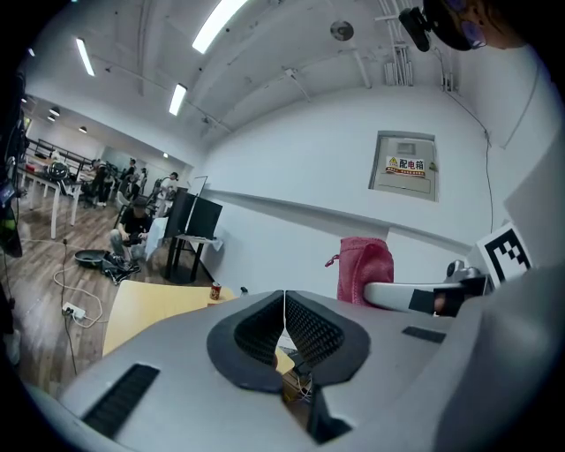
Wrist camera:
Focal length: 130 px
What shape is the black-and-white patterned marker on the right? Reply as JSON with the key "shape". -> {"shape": "square"}
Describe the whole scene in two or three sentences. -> A wide-angle view from a gripper shows a large white room with a wooden floor and bright strip lights on the ceiling. On the left, people are sitting and standing around tables and equipment, with cables running across the floor. On the right, there is a reddish-pink fabric item near a black-and-white square marker, and an electrical panel is set high in the wall.
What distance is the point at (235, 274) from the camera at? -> ~1.61 m
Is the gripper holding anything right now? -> No, the gripper doesn't appear to be holding anything.
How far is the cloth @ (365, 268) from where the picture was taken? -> ~0.14 m
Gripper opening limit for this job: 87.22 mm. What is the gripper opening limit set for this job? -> 87.22 mm
